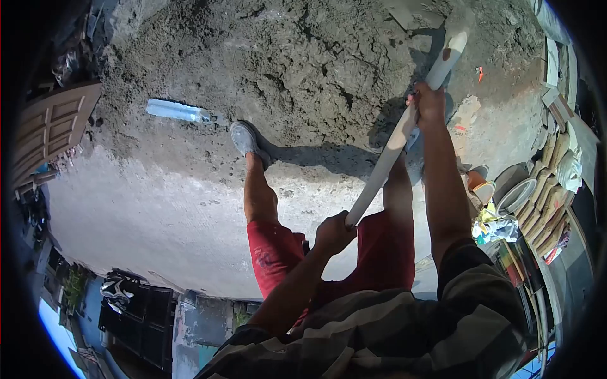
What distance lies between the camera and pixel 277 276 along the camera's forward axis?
48.8 centimetres

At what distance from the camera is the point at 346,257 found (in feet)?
5.69

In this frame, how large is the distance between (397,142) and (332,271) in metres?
1.55

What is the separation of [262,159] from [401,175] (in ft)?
2.14

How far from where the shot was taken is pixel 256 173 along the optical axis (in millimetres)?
793

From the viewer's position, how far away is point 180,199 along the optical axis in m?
1.14

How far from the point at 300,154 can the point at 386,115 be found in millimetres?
467

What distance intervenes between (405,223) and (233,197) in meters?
0.96

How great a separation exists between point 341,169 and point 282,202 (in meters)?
0.41

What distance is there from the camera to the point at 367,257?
0.57 m

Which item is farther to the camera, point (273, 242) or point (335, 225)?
point (273, 242)

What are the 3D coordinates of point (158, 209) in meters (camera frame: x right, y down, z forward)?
(-1.213, 0.172, 1.191)

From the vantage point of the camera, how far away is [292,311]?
0.38 metres

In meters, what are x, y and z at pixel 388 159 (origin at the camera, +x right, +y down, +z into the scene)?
(0.176, -0.065, 0.417)

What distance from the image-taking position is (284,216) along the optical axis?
4.266 feet

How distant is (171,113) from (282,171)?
0.67 m

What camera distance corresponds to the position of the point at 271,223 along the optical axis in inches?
23.28

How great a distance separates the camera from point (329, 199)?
1220 mm

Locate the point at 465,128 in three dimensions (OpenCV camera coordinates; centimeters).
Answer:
(96.1, -37.2, 89.1)
